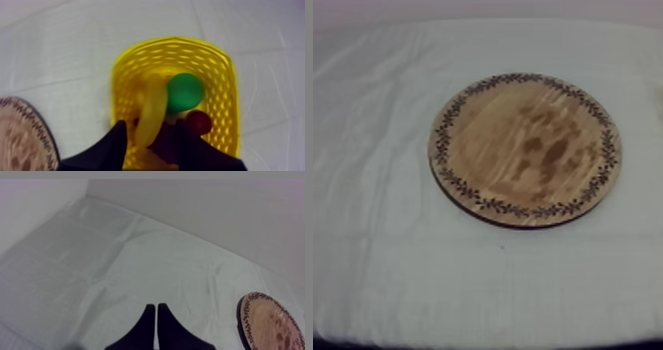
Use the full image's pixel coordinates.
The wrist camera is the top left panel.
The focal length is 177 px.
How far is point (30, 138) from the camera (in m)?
0.30
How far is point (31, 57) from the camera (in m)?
0.33
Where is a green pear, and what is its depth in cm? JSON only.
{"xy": [183, 92], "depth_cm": 27.0}
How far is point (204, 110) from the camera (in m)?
0.31
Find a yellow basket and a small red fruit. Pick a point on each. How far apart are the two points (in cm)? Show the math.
Yellow basket: pixel (223, 81), depth ≈ 26.1 cm
Small red fruit: pixel (199, 122), depth ≈ 27.8 cm
Difference in the image plane ≈ 7.4 cm
Depth difference = 27.8 − 26.1 = 1.7 cm
Straight-line distance = √(difference in the image plane² + depth difference²) = √(7.4² + 1.7²) = 7.6 cm
